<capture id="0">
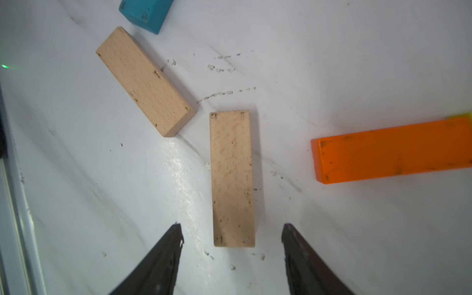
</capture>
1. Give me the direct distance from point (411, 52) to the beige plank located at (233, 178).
0.154 m
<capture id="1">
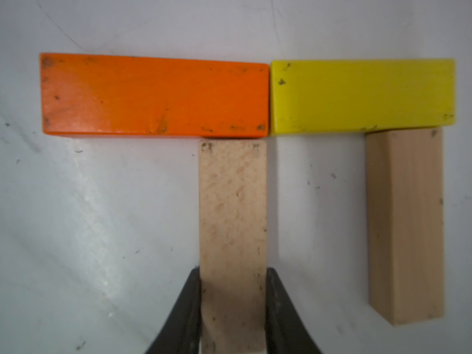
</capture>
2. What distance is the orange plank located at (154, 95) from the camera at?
0.077 m
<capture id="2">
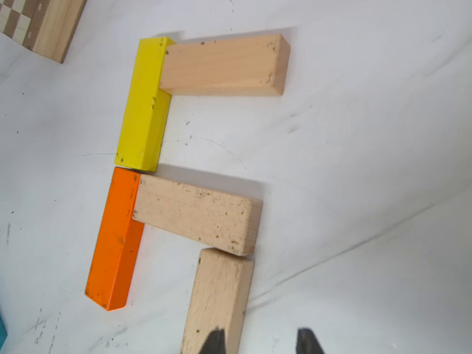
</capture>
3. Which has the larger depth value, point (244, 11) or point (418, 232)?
point (244, 11)
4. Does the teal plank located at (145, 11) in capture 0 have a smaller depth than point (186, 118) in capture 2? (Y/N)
Y
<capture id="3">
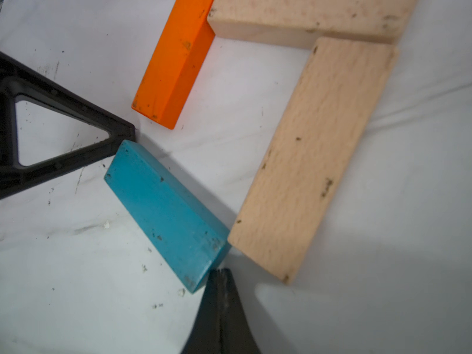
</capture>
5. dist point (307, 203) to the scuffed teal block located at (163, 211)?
0.067 m
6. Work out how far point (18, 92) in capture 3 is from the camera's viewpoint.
0.080 m
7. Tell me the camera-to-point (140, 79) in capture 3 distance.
0.140 m
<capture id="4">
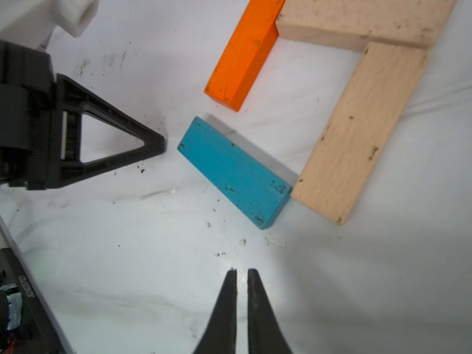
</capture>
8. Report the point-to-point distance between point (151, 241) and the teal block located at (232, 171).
0.100 m
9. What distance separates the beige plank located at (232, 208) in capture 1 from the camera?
0.085 m
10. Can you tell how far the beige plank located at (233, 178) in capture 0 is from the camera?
0.116 m
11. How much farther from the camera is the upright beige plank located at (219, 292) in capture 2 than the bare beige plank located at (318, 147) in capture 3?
0.086 m
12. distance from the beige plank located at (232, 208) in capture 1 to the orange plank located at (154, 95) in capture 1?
0.053 m
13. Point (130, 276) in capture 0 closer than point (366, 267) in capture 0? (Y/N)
Y
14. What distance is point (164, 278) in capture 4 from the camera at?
0.162 m
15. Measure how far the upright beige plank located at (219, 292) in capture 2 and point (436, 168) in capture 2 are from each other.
0.120 m
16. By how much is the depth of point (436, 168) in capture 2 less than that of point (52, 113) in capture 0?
0.022 m
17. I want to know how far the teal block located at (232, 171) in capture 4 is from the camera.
0.130 m
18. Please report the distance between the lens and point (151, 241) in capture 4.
0.174 m
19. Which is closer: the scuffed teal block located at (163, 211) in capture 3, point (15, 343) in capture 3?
the scuffed teal block located at (163, 211) in capture 3
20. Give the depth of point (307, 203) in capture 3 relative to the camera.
0.077 m
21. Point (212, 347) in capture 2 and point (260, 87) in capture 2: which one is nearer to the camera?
point (212, 347) in capture 2
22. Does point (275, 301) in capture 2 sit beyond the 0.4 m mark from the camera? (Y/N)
N
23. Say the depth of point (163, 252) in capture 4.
0.167 m
